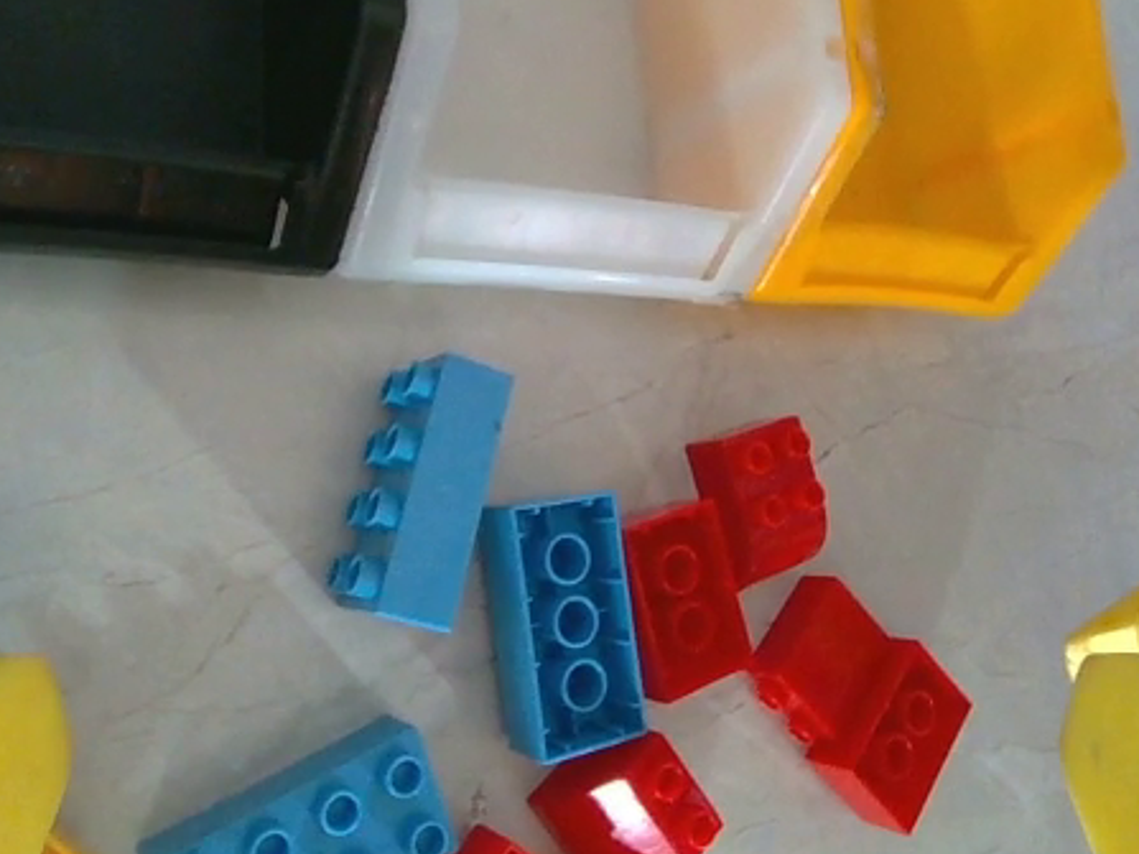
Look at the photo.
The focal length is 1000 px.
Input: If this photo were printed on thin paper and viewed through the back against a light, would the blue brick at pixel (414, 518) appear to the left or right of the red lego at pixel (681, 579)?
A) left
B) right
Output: B) right
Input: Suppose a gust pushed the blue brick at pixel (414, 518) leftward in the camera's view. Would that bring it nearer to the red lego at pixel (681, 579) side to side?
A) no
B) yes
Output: A) no
